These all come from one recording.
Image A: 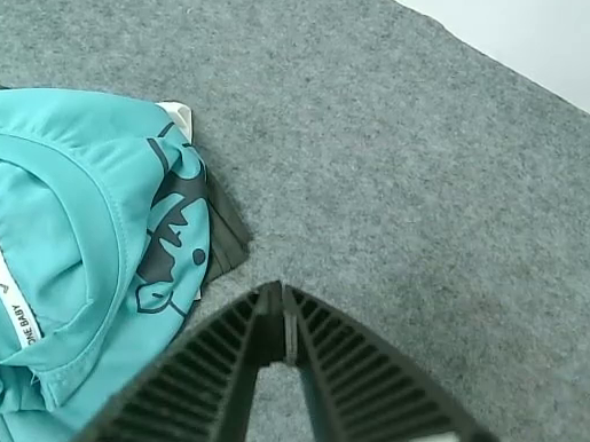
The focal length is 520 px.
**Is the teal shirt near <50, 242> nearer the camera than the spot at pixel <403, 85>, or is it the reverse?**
The teal shirt near <50, 242>.

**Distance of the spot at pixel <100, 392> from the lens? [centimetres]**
29.5 cm.

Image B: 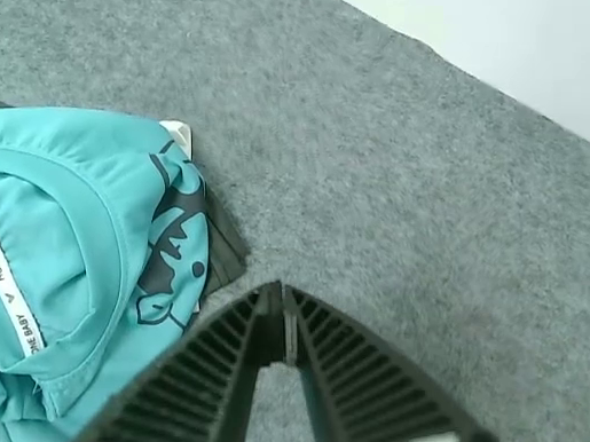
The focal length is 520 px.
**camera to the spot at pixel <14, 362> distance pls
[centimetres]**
26.5 cm.

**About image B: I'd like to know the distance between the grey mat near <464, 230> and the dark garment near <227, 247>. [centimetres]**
19.0 cm.

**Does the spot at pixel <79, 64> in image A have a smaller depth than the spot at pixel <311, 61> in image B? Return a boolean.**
True

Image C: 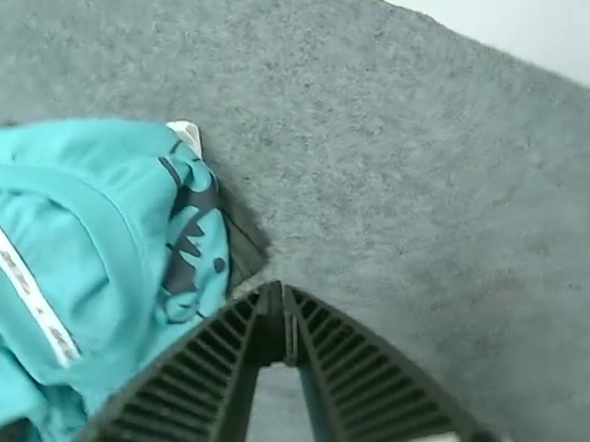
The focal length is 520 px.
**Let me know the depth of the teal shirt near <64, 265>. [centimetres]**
27.8 cm.

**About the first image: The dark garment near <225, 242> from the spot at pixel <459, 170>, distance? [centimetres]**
19.9 cm.

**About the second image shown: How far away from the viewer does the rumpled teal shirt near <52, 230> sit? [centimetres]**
27.5 cm.

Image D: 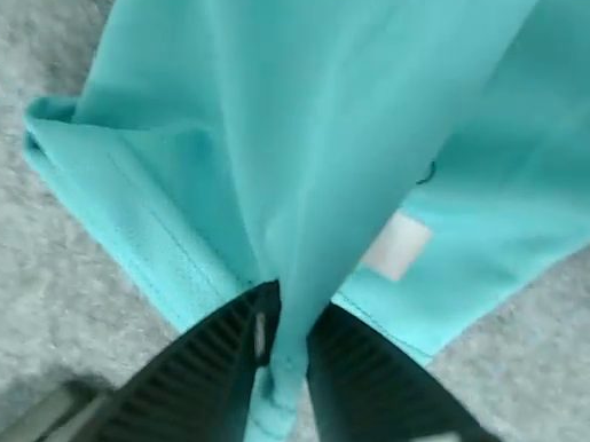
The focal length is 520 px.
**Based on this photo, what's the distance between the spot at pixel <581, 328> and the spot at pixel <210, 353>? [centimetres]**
14.8 cm.

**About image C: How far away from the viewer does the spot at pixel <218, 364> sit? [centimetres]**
10.3 cm.

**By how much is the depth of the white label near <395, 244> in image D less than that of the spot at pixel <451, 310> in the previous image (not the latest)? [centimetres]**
19.2 cm.

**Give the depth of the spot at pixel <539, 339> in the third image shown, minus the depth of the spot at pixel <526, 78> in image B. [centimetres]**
-9.5 cm.

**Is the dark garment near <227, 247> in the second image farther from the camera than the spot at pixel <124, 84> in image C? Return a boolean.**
False

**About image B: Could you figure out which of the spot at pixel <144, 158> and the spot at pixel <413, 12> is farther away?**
The spot at pixel <413, 12>.

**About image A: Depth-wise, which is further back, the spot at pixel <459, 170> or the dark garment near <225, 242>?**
The spot at pixel <459, 170>.

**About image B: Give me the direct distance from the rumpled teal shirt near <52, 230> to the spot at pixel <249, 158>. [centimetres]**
16.4 cm.

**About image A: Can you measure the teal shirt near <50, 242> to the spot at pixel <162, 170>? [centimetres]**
7.0 cm.

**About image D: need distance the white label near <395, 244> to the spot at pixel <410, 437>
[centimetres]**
9.2 cm.

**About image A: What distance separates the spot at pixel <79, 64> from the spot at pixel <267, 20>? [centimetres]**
15.3 cm.

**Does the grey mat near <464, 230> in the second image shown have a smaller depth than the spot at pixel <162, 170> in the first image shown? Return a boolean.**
False

